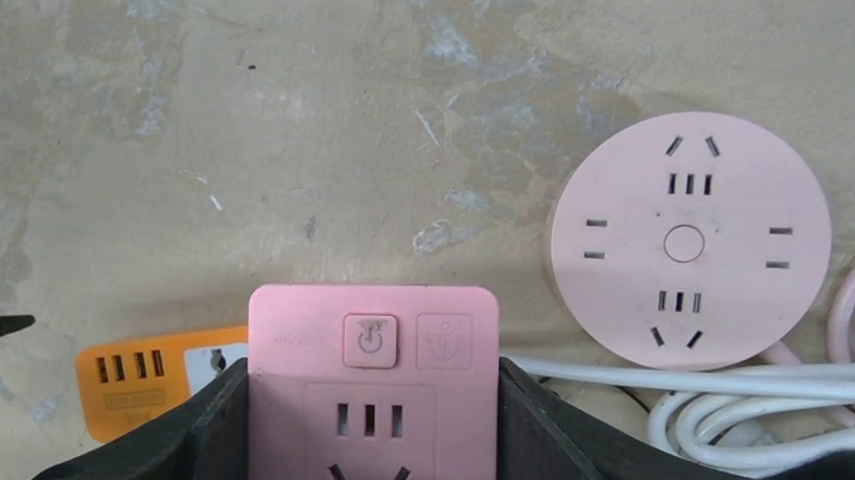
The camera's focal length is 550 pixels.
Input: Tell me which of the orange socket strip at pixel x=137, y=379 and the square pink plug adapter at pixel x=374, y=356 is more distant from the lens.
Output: The orange socket strip.
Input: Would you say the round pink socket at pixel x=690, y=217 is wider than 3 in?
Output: Yes.
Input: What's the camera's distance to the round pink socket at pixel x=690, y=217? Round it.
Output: 8 in.
